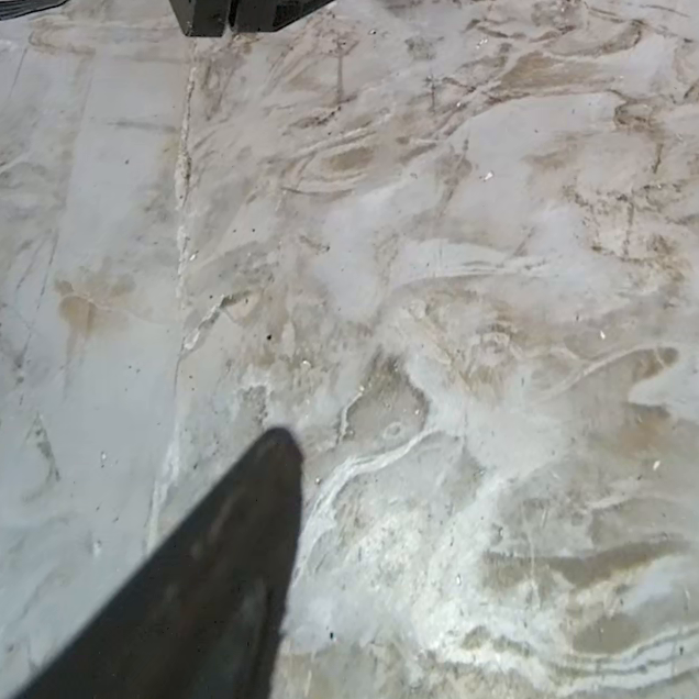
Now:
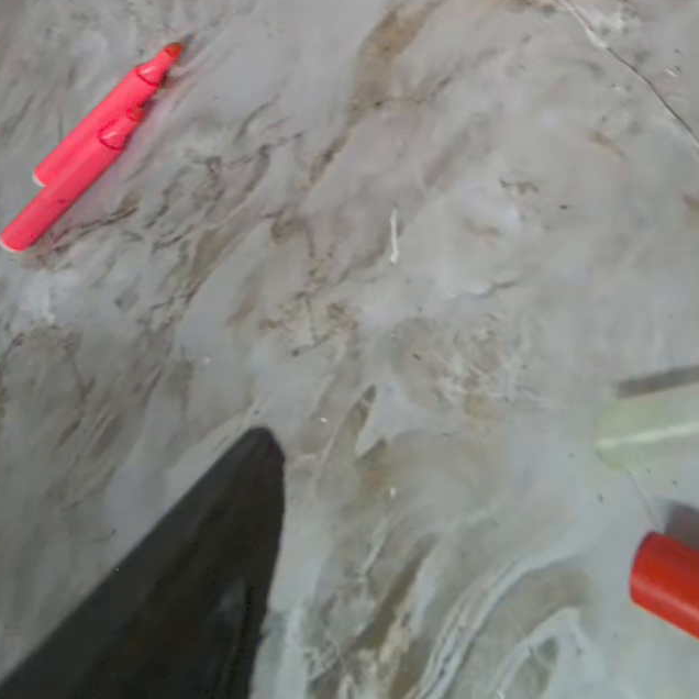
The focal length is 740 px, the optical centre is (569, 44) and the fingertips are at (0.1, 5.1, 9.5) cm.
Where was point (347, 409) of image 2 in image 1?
[635, 348]
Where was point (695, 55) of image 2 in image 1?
out of view
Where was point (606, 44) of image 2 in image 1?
out of view
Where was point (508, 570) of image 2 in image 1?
out of view
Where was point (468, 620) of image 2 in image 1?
[694, 650]
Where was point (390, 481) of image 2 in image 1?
[657, 454]
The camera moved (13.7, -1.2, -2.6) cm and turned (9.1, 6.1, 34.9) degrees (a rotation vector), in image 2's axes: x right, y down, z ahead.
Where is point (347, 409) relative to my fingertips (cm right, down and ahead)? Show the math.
Match in image 1: (635, 348)
Lens distortion: small
Corrected for the turn = (635, 348) rotated by (-9.1, -6.1, -34.9) degrees = (770, 405)
Parallax in x = 770 - 347 = 423 px
Pixels from centre = 770 - 569 = 201 px
Depth = (focal length * move right - pixels from centre * move ahead) / parallax = (740 * 13.7 - 201 * (-2.6)) / 423 = (10138 - (-522.6)) / 423 = 10660.6 / 423 = 25.2 cm
Right of the camera ≈ -7.5 cm
Down from the camera ≈ 11.6 cm
From the fingertips = (right, down, depth) - fingertips = (-7.5, 11.6, 25.2) - (0.1, 5.1, 9.5) = (-7.6, 6.5, 15.7) cm
Between the fingers? no
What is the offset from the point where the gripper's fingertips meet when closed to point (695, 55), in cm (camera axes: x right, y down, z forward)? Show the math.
Match in image 1: out of view, so can't triangulate
Estimated depth ≈ 22.5 cm
Right of the camera = (x - centre x) * depth / focal length = (695 - 569) * 22.5 / 740 = 3.8 cm
Down from the camera = (y - centre y) * depth / focal length = (55 - 44) * 22.5 / 740 = 0.3 cm
From the fingertips = (right, down, depth) - fingertips = (3.8, 0.3, 22.5) - (0.1, 5.1, 9.5) = (3.7, -4.8, 13.0) cm
Between the fingers? no
